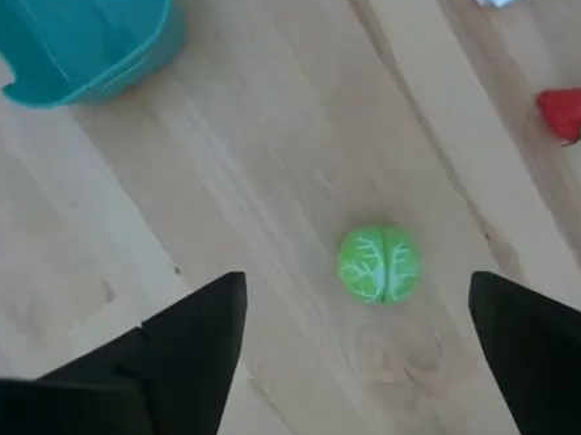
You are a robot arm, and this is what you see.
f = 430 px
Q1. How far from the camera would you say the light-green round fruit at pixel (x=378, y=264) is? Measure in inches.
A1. approximately 9.6 inches

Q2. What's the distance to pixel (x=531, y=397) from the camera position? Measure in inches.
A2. approximately 3.1 inches

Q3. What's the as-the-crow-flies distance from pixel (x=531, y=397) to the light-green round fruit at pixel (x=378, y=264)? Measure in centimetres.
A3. approximately 16.7 centimetres

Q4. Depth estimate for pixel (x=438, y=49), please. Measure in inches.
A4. approximately 10.3 inches

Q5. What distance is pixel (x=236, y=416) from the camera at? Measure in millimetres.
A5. approximately 305 millimetres

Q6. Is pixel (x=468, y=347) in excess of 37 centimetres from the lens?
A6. no

